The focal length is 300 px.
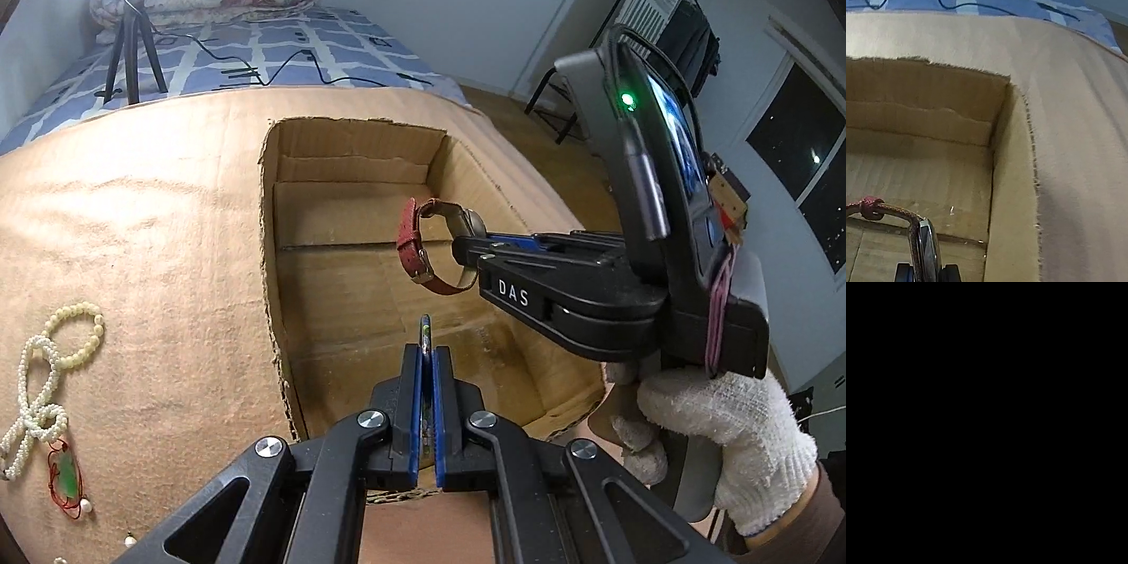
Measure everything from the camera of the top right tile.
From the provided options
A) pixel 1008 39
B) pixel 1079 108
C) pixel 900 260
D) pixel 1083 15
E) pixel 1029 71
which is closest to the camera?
pixel 900 260

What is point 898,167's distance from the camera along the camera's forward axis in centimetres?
20.6

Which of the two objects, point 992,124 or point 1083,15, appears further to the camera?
point 1083,15

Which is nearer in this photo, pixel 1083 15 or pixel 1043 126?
pixel 1043 126

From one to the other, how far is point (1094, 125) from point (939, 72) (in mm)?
164

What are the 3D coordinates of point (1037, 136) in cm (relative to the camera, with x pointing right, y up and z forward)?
(4.3, 0.4, 25.8)

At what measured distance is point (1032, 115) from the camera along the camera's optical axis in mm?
276

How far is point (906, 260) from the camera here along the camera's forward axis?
16.2 centimetres

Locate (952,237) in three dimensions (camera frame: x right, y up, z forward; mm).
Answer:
(-20, -59, 179)

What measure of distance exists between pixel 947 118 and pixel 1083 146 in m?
0.123

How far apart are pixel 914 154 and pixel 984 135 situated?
54 mm

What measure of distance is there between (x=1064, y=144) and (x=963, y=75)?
0.363 feet

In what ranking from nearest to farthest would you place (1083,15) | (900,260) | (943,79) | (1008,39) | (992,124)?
(900,260) < (943,79) < (992,124) < (1008,39) < (1083,15)

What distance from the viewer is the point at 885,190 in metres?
0.191

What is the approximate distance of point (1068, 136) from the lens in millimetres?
267

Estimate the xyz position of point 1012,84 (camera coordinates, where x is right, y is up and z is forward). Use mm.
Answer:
(17, 37, 197)

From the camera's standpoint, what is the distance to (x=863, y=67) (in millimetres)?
197

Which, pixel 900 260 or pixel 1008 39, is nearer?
pixel 900 260

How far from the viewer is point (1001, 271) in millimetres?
145

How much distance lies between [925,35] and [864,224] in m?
0.243

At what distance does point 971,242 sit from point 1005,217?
3.1 centimetres

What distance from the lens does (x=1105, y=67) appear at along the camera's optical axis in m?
0.377

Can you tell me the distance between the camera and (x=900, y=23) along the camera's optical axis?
1.161 ft
